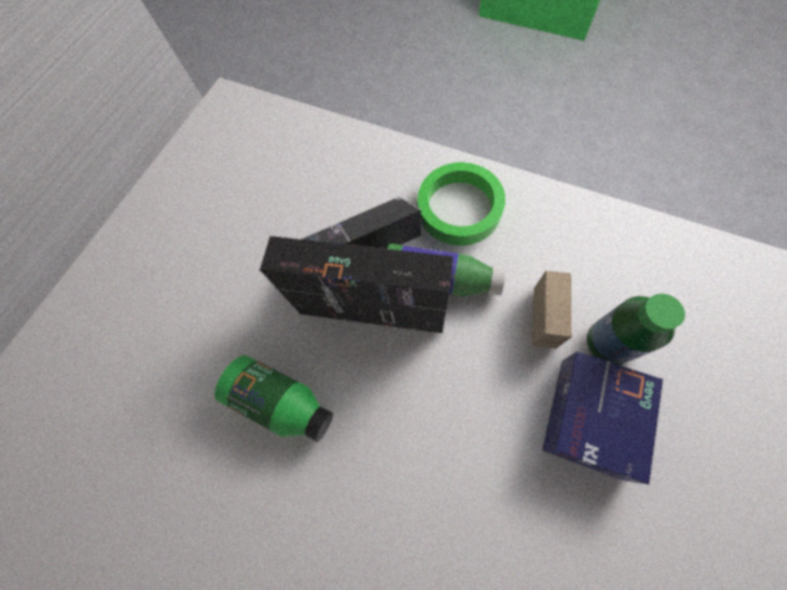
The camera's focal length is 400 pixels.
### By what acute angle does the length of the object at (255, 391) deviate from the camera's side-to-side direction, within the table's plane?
About 26 degrees

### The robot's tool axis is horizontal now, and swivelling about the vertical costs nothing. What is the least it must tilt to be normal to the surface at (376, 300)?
About 0 degrees

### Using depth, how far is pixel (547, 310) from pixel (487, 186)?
About 17.4 cm

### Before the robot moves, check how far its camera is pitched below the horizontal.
About 69 degrees

